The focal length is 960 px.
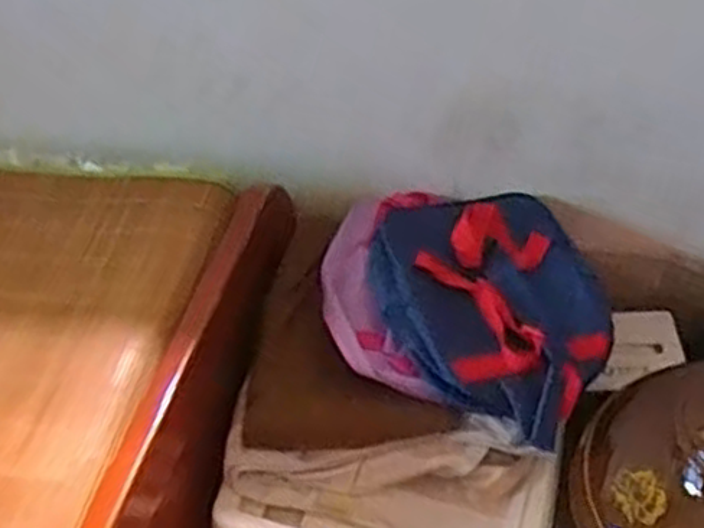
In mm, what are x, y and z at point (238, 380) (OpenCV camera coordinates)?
(-134, 137, 1139)

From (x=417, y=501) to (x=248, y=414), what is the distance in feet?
0.718

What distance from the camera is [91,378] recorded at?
0.978 m

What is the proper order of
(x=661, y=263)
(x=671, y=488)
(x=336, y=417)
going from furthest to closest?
(x=661, y=263), (x=336, y=417), (x=671, y=488)

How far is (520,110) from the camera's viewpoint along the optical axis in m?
1.165

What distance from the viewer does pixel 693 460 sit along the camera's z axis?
3.222ft

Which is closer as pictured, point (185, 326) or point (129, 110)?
point (185, 326)

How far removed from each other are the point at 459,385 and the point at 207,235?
0.335 m

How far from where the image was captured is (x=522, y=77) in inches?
44.74

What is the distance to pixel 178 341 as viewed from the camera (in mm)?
1012

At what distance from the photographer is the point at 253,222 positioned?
1.117 metres

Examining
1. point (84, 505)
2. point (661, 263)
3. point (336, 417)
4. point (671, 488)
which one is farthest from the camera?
point (661, 263)

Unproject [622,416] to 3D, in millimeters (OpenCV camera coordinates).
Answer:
(305, 171, 1085)

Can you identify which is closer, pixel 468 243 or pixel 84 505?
pixel 84 505

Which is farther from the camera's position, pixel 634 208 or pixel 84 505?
pixel 634 208

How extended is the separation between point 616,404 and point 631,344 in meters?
0.167

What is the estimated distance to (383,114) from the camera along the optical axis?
1222 mm

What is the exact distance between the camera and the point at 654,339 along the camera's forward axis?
127.5cm

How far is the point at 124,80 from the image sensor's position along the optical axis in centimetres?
134.7

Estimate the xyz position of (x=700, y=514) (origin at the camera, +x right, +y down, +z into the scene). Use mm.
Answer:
(364, 261, 1004)

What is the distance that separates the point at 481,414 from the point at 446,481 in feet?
0.273

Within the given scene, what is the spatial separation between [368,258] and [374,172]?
0.148m

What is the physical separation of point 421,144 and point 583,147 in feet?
0.661
